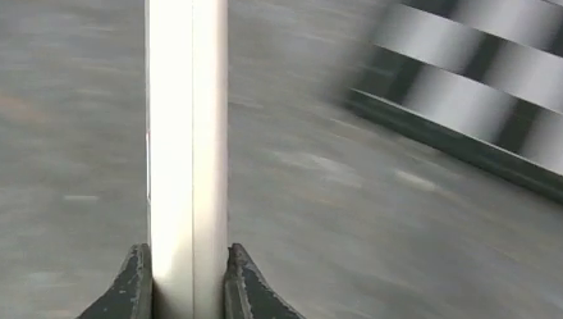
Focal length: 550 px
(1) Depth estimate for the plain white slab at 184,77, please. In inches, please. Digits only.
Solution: 4.4
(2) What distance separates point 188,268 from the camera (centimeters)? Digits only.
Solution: 11.1
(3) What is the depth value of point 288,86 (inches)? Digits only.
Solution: 15.5
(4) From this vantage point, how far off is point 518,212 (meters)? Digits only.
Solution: 0.345
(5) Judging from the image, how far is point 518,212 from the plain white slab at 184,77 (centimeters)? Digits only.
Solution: 28.5
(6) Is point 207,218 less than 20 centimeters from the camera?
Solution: Yes.
